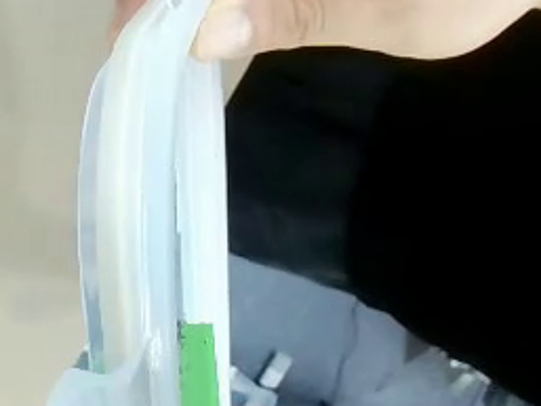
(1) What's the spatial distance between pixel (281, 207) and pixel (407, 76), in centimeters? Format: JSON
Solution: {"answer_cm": 16.9}
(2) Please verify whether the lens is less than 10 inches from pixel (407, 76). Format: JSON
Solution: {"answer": false}
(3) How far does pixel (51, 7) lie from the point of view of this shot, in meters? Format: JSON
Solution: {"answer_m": 0.474}
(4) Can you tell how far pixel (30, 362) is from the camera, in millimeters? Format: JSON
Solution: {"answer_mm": 566}
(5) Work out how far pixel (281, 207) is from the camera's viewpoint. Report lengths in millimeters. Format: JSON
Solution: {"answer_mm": 721}
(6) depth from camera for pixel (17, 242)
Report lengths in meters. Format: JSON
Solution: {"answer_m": 0.522}
